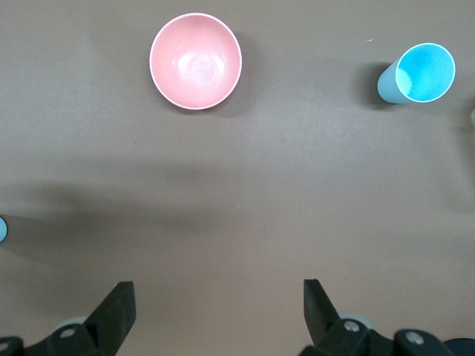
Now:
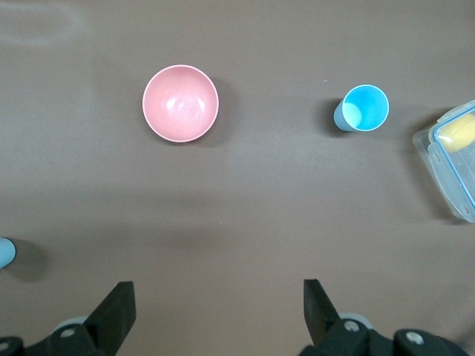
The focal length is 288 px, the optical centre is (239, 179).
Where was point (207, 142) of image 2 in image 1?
[225, 111]
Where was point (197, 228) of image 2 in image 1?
[210, 211]
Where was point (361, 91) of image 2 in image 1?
[420, 52]
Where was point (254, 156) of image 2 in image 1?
[279, 129]
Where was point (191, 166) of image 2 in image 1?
[205, 139]
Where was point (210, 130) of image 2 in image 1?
[229, 96]
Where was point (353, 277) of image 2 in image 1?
[385, 271]
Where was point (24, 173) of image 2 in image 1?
[14, 141]
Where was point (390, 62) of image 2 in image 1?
[454, 17]
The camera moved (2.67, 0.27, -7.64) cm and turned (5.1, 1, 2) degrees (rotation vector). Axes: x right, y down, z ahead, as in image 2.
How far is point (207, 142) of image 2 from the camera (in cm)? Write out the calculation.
Same point in image 1: (225, 111)
Lens distortion: small
Corrected for the turn = (225, 111) rotated by (-5.1, -1, -2) degrees = (218, 138)
Shift in x = 218 - 207 = 11 px
Pixels from centre = 218 - 239 = -21 px
Depth = (focal length * move right - pixels from centre * move ahead) / shift = (288 * 2.67 - (-21) * (-7.64)) / 11 = (768.96 - 160.44) / 11 = 608.52 / 11 = 55.3 cm
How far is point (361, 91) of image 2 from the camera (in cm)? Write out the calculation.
Same point in image 1: (420, 52)
Lens distortion: small
Corrected for the turn = (420, 52) rotated by (-5.1, -1, -2) degrees = (403, 77)
Shift in x = 403 - 361 = 42 px
Pixels from centre = 403 - 239 = 164 px
Depth = (focal length * move right - pixels from centre * move ahead) / shift = (288 * 2.67 - 164 * (-7.64)) / 42 = (768.96 - (-1252.96)) / 42 = 2021.92 / 42 = 48.1 cm
